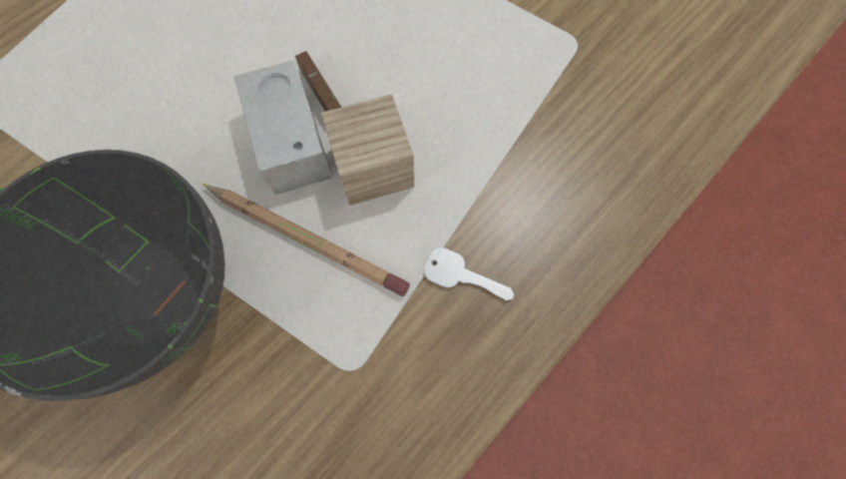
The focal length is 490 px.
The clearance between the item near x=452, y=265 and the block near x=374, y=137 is 45 mm.
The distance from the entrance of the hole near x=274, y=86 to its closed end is 3 mm.
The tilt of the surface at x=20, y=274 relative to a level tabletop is 67 degrees.
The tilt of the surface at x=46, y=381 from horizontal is 75 degrees.
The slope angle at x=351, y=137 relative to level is 0 degrees.
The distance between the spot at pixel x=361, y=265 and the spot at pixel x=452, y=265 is 55 mm.
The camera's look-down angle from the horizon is 72 degrees.
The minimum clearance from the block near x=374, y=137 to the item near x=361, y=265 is 27 mm.
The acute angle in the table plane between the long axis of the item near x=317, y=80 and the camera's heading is 34 degrees.
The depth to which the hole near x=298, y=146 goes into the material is 5 mm.
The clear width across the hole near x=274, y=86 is 19 mm.
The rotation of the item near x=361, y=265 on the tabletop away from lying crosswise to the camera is 28 degrees.
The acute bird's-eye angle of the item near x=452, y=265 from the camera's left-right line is 24 degrees.
